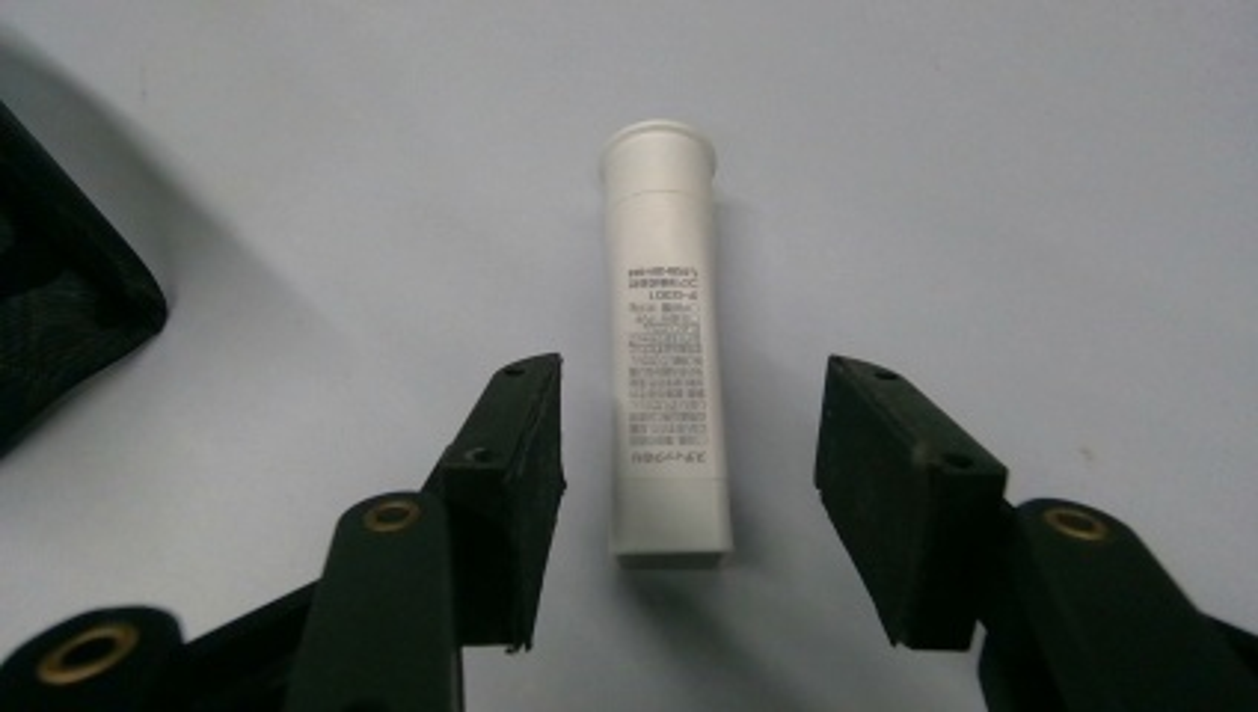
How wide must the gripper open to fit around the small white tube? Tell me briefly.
roughly 1.9 cm

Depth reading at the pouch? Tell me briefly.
I'd say 12.9 cm.

